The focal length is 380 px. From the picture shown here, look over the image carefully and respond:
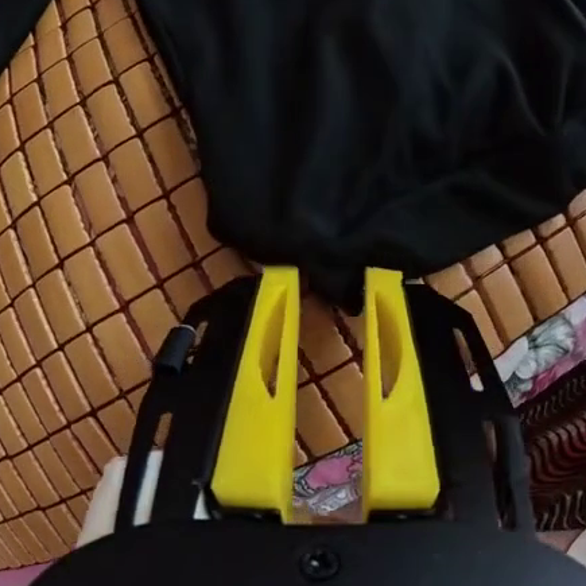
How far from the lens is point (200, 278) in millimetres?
192

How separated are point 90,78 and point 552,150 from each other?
27.3 cm

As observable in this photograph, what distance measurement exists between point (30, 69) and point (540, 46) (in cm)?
32.8

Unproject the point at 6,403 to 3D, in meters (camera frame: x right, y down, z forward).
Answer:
(-0.189, 0.074, 0.206)

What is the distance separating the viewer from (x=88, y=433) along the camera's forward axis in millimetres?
196

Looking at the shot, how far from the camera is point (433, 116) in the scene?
17.2 centimetres

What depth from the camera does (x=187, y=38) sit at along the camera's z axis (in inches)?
7.08

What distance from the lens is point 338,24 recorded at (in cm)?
17.6

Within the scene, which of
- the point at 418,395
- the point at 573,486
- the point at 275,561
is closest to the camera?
the point at 275,561

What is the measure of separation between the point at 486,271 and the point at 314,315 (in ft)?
0.305

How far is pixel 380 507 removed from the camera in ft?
0.203

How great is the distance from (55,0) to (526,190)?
0.338m

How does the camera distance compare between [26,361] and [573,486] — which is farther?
[573,486]

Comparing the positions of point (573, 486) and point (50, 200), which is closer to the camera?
point (50, 200)

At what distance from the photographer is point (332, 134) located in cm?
17.8

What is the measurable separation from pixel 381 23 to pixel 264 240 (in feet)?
0.455

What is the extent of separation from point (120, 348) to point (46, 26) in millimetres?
227

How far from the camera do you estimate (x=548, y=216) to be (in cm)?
17.0

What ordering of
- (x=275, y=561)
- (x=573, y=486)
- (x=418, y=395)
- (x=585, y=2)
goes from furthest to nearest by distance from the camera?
(x=573, y=486) → (x=585, y=2) → (x=418, y=395) → (x=275, y=561)

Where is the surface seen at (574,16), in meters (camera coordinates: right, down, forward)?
(0.178, -0.177, 0.158)

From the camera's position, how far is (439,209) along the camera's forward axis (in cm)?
17.6

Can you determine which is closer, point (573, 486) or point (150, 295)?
point (150, 295)

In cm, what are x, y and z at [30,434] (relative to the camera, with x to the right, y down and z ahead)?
(-17.0, 9.2, 20.4)
